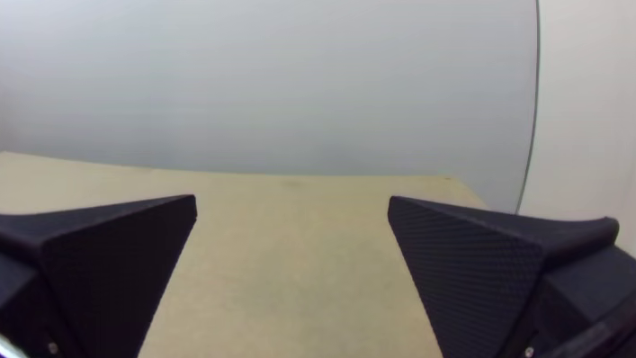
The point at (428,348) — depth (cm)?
21.3 cm
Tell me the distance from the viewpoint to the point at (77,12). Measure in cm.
53.9 cm
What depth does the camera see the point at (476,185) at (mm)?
716 mm
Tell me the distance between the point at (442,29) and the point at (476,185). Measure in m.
0.391 m
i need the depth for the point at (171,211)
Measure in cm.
8.7 cm
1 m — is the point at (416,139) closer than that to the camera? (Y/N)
Y
